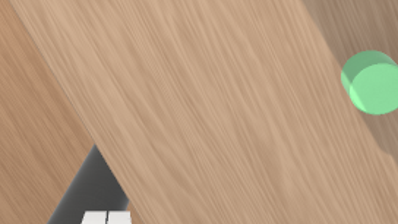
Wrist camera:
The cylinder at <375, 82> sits 0.25 m from the camera.
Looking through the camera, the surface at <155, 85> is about 0.28 m away.
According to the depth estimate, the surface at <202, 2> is 0.26 m from the camera.
